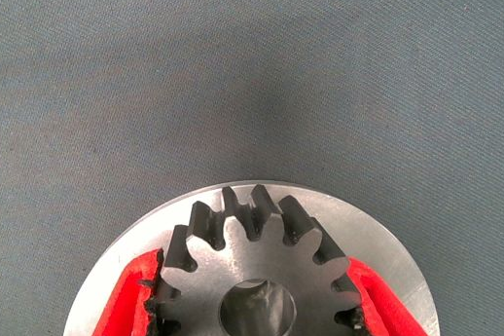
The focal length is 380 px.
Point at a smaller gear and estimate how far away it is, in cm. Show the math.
Position in the image: (253, 309)
Endpoints: (162, 267), (341, 321)
Size in the image = sqrt((341 - 162)^2 + (321 - 267)^2) = 187 px
Actual size ≈ 3.8 cm
Depth = focal length * actual size / size in the image = 380 * 3.8 / 187 = 7.7 cm
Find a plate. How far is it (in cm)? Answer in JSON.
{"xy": [374, 241], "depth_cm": 13.8}
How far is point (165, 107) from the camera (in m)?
0.129
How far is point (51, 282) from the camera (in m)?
0.137
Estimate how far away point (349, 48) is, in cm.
13.1
